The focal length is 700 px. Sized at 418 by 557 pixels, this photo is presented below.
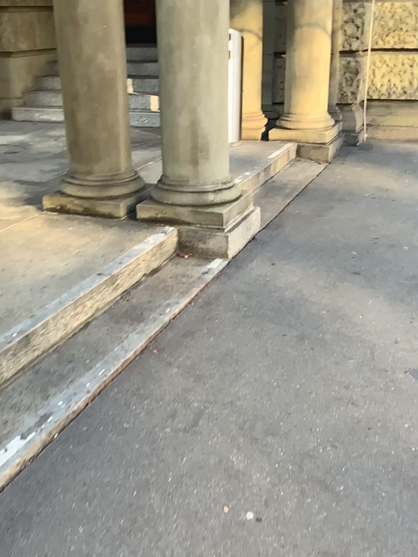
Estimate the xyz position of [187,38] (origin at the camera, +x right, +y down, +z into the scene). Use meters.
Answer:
(-0.12, -1.35, 3.95)

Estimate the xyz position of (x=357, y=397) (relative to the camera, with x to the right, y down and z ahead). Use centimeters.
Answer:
(58, 47, 273)

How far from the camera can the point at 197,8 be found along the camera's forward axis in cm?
387

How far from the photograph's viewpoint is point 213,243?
415 centimetres

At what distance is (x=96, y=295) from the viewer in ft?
10.8

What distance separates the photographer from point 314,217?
4.85 metres

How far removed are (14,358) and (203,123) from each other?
1.98 metres

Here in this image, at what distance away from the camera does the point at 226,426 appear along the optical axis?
254 cm

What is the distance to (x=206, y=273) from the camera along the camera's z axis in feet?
12.7

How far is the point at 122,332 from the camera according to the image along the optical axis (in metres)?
3.14

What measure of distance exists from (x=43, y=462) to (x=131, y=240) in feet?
6.03

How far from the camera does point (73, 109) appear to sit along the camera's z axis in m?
4.36

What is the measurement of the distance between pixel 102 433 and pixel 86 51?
2.58 m

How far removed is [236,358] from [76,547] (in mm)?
1228

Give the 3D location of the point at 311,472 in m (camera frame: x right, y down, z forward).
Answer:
(0.34, 0.64, 2.30)

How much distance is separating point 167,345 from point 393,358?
0.98 metres

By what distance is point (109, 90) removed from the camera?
4.28 meters
